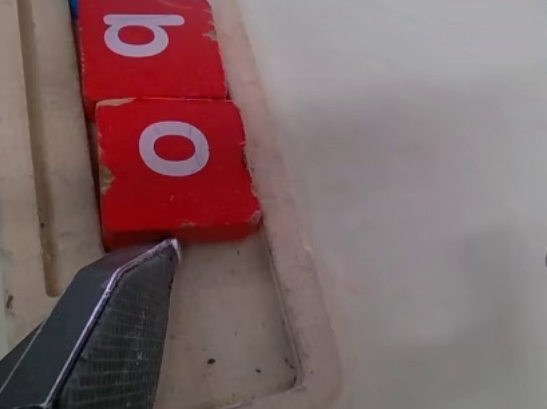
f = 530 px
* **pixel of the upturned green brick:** not in frame
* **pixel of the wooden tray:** [249, 406]
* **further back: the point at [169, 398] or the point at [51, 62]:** the point at [51, 62]
